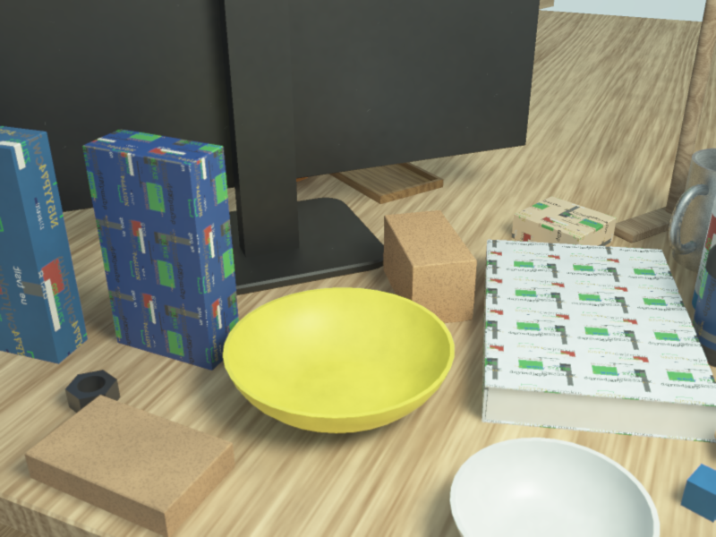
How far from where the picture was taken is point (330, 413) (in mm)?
577

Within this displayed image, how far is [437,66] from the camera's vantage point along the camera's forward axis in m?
0.791

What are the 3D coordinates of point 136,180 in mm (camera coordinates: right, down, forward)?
(-160, -64, 575)

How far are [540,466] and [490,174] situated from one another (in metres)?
0.550

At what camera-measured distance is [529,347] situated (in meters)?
0.600

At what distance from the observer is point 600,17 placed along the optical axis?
1.856 m

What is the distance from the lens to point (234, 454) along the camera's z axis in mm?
545

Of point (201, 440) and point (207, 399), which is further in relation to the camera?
point (207, 399)

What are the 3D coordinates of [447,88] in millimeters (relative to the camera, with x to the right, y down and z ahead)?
(91, -182, 806)

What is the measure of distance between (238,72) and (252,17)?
4.9cm

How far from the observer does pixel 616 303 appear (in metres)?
0.655

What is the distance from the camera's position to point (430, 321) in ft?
2.033

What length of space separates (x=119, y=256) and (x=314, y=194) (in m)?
0.359

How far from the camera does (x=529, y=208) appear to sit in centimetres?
83.3

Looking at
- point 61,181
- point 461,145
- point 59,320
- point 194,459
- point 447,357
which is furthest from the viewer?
point 461,145

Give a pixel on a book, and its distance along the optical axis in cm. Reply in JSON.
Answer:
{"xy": [592, 343], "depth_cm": 60.4}

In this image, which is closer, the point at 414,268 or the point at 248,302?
the point at 414,268

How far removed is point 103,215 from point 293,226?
0.220 meters

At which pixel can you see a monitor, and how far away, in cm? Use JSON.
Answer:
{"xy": [273, 100], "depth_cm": 71.9}

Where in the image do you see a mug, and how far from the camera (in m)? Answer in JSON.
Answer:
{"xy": [694, 211], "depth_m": 0.750}

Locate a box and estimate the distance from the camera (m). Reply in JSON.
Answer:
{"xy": [132, 464], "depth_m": 0.505}
